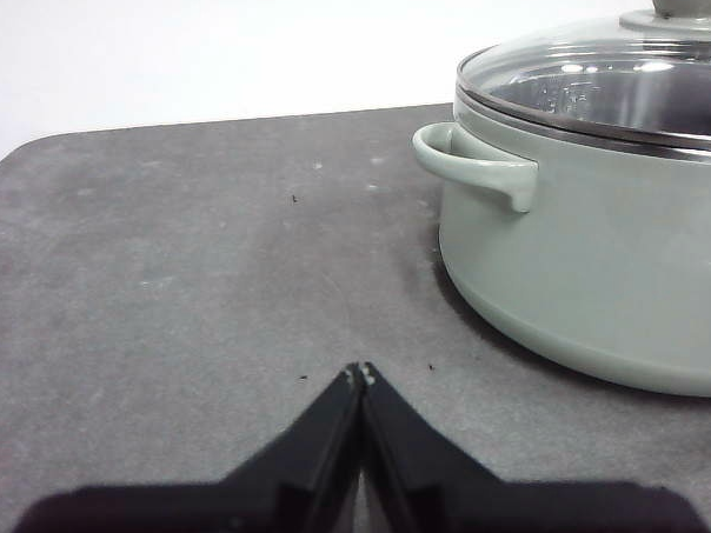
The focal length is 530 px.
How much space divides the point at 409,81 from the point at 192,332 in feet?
1.825

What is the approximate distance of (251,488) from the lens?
2.25 inches

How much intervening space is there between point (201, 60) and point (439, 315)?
549mm

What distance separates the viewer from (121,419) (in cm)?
28.4

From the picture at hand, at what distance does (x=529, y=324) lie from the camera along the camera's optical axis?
0.280m

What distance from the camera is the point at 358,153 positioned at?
615 millimetres

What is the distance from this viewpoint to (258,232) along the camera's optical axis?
1.510 feet

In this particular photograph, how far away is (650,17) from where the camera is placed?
0.281 m

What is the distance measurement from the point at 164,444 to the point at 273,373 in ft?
0.225

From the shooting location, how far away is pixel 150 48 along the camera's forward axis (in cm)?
70.5

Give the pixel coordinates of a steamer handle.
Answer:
(474, 165)

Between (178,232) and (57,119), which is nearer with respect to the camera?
(178,232)

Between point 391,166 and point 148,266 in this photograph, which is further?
point 391,166

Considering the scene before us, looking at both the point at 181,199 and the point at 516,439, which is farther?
the point at 181,199

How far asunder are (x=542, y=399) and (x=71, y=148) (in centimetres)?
64.9

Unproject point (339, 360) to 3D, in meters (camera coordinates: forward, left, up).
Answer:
(0.315, 0.009, -0.056)

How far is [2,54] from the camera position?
679 millimetres

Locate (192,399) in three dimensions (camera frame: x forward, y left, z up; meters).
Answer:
(0.294, 0.089, -0.073)
